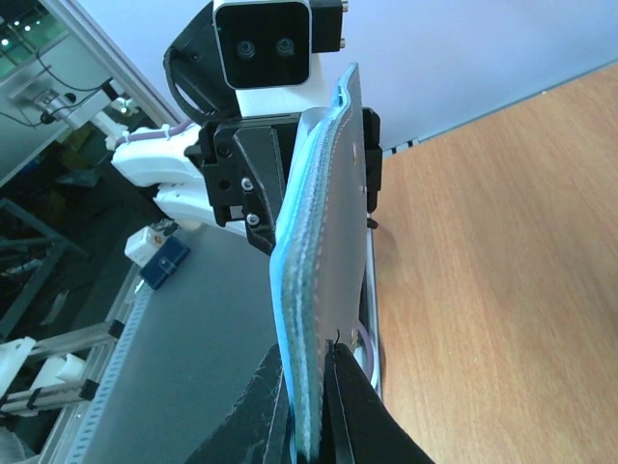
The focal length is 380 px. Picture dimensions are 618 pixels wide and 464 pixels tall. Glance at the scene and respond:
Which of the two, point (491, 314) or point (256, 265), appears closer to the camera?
point (491, 314)

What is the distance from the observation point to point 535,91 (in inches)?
23.79

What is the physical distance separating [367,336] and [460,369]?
103 millimetres

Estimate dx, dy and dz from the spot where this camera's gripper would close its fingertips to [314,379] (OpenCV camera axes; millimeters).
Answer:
(1, -5, -24)

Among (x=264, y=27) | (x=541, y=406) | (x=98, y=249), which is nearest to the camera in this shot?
(x=264, y=27)

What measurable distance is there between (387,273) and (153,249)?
20.89 inches

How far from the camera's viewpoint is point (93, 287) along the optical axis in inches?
119.92

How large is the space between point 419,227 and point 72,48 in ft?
2.39

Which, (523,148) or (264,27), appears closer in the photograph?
(264,27)

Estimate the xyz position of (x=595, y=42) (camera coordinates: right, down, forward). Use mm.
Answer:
(424, -275, 552)

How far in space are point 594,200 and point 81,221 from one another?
4545 millimetres

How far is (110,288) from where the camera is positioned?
286.9 cm

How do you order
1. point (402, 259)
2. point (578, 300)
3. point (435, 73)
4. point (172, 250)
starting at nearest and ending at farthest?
1. point (578, 300)
2. point (402, 259)
3. point (435, 73)
4. point (172, 250)

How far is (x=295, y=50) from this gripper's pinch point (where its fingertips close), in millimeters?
139

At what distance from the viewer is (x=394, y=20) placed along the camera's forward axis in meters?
0.56

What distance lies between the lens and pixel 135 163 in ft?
1.43

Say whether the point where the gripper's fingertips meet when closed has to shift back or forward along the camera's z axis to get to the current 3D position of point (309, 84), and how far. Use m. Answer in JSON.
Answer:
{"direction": "forward", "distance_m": 0.096}

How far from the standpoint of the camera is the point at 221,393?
494mm

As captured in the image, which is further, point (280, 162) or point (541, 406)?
point (541, 406)

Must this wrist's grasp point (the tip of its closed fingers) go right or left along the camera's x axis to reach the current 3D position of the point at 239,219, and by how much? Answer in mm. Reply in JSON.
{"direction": "left", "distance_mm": 42}

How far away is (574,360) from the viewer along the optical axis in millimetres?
318

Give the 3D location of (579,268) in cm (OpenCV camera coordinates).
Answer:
(26.3, 3.8, 36.2)

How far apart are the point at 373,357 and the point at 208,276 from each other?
1.216ft

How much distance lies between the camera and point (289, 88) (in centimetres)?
19.2

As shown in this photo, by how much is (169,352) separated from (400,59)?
1.946ft

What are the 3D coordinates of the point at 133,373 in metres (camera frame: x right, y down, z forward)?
(-0.283, 0.237, 0.619)

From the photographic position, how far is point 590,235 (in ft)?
1.24
